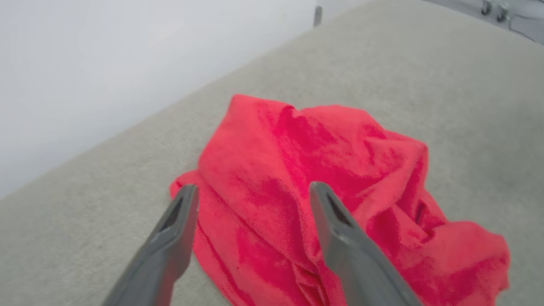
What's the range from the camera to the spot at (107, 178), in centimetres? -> 28.0 centimetres
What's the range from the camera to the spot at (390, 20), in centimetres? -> 43.6 centimetres
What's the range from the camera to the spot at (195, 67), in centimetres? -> 52.2 centimetres
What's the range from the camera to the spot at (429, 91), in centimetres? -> 33.6 centimetres
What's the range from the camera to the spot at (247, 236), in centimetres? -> 22.7 centimetres
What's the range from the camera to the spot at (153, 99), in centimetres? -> 49.1 centimetres
